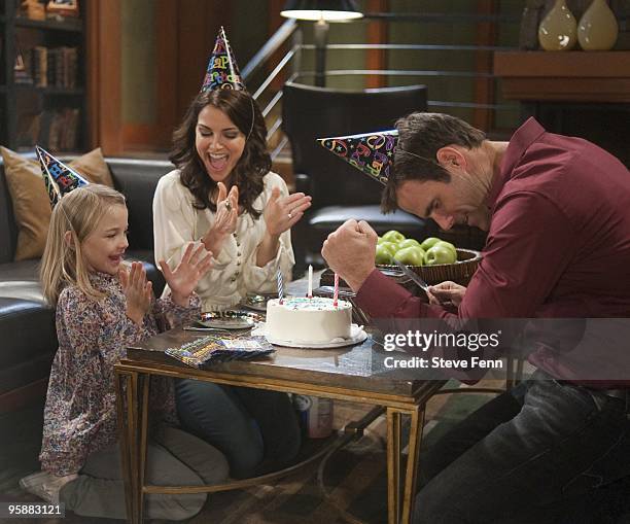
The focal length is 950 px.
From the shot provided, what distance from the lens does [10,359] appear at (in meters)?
2.51

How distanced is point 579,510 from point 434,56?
18.5 ft

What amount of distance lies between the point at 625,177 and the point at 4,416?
1839 millimetres

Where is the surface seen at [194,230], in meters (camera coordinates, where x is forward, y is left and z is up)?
(2.52, 0.32, 0.08)

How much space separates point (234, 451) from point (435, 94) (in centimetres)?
534

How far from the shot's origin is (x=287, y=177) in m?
5.68

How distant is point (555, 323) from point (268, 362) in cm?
52

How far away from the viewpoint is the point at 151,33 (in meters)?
6.50

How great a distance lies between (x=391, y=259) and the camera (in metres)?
2.27

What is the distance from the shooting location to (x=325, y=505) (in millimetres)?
2244

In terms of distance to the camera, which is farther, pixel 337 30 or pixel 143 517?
pixel 337 30

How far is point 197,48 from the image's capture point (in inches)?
274

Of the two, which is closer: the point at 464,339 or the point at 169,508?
the point at 464,339

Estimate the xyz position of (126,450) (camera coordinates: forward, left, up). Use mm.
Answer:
(1958, 389, -388)

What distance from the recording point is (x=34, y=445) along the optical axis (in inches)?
102

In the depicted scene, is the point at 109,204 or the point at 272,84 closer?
the point at 109,204

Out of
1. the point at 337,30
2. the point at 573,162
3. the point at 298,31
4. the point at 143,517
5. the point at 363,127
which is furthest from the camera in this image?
the point at 337,30

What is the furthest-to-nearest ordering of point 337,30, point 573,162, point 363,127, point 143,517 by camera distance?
1. point 337,30
2. point 363,127
3. point 143,517
4. point 573,162

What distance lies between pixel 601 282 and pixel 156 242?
49.1 inches

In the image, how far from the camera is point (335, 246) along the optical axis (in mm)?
1766

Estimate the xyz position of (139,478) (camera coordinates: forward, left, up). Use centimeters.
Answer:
(197, 36, -45)

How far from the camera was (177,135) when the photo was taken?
258 centimetres

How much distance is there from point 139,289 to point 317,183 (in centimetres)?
257
